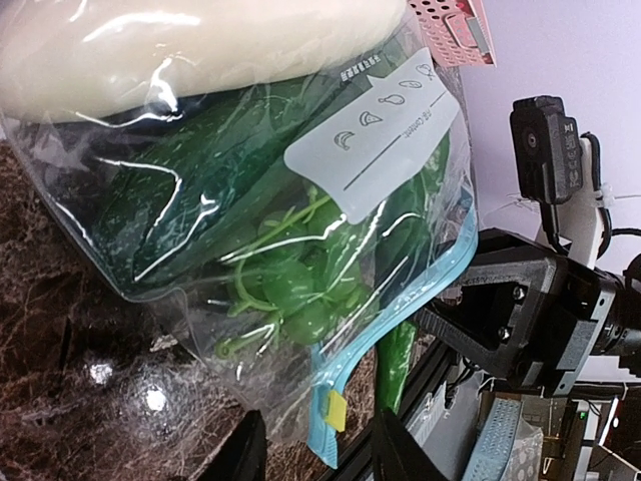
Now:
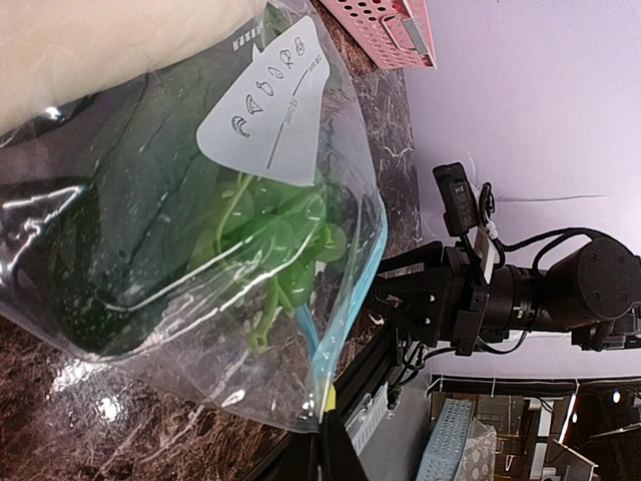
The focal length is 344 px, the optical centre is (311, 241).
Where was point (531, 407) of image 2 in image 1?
[578, 409]
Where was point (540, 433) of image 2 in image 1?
[586, 436]
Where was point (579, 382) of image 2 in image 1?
[627, 385]
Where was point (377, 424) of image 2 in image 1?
[435, 423]
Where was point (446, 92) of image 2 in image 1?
[501, 88]
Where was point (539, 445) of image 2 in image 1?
[584, 448]
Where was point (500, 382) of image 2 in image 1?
hidden
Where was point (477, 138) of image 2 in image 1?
hidden
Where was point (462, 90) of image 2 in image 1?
[517, 86]
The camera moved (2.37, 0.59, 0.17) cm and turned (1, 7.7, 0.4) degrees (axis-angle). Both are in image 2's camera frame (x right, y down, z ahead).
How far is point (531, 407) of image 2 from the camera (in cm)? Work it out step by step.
Match in image 1: (578, 409)
Lens distortion: too large to triangulate
Depth by eye ≈ 61.0 cm
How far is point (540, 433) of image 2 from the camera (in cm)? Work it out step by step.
Match in image 1: (586, 436)
Lens distortion: too large to triangulate
Depth by eye ≈ 58.1 cm
